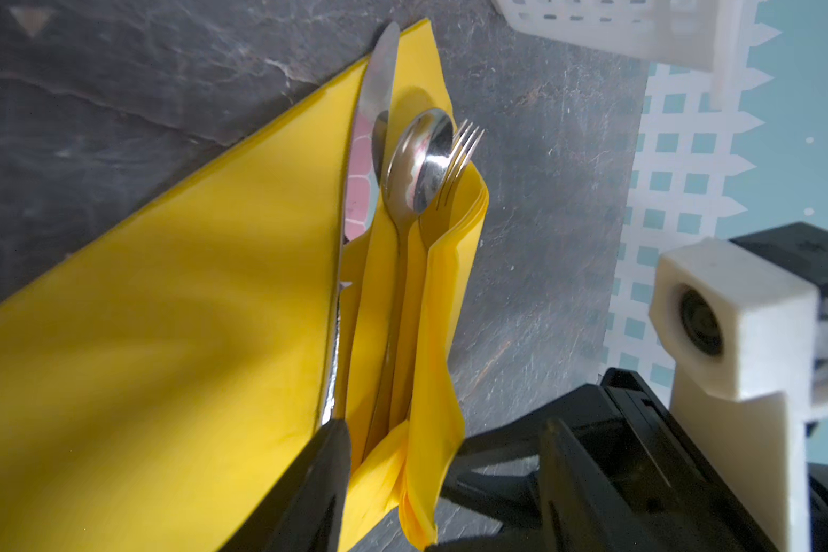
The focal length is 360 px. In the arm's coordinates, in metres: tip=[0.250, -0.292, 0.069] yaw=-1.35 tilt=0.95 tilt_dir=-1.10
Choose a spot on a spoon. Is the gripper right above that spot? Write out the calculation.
Spoon: at (419, 163)
Spot straight below the gripper: (309, 365)
Error right in the image ≈ 0.049 m
Error up in the image ≈ 0.063 m
Image right, in the arm's axes = (cos(yaw), sin(yaw)) = (cos(-1.35), sin(-1.35)) = (0.219, -0.976)
Image up, in the arm's axes = (-sin(yaw), cos(yaw)) = (0.976, 0.219)
Move = error right × image right + error up × image up = 0.049 × (0.219, -0.976) + 0.063 × (0.976, 0.219) = (0.072, -0.034) m
Target = tip + move = (0.250, -0.292) + (0.072, -0.034) = (0.322, -0.326) m
Distance to move = √(0.072² + (-0.034)²) = 0.080 m
Lined up (within 0.02 m)? 0.080 ≥ 0.02, so no
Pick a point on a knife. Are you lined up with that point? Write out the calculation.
Knife: at (366, 156)
Spot straight below the gripper: (309, 365)
Error right in the image ≈ 0.030 m
Error up in the image ≈ 0.066 m
Image right, in the arm's axes = (cos(yaw), sin(yaw)) = (cos(-1.35), sin(-1.35)) = (0.219, -0.976)
Image up, in the arm's axes = (-sin(yaw), cos(yaw)) = (0.976, 0.219)
Move = error right × image right + error up × image up = 0.030 × (0.219, -0.976) + 0.066 × (0.976, 0.219) = (0.071, -0.015) m
Target = tip + move = (0.250, -0.292) + (0.071, -0.015) = (0.321, -0.307) m
Distance to move = √(0.071² + (-0.015)²) = 0.073 m
Lined up (within 0.02 m)? 0.073 ≥ 0.02, so no
